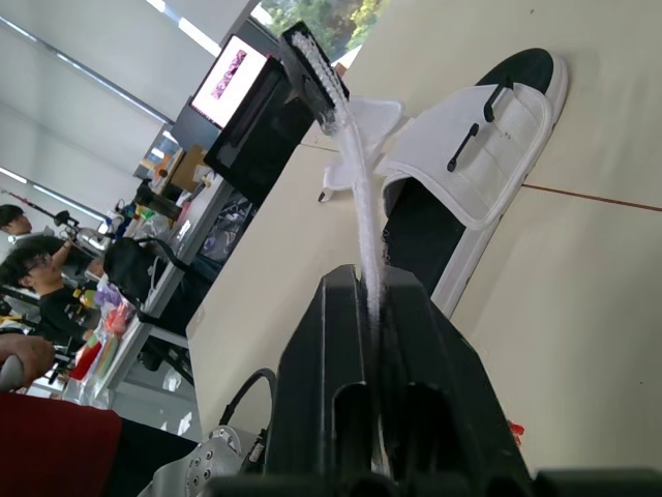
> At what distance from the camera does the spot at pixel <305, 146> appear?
72.7 centimetres.
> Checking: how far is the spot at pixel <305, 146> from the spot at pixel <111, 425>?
68.5 centimetres.
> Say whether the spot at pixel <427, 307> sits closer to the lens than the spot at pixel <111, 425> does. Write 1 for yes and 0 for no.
1
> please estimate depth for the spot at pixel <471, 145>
26.0 centimetres.
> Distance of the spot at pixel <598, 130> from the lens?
25.2 centimetres.
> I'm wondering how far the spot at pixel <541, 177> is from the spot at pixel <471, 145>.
5.5 centimetres.
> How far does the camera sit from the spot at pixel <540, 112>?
27.2 centimetres.
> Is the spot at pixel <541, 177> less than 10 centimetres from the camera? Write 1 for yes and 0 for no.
0
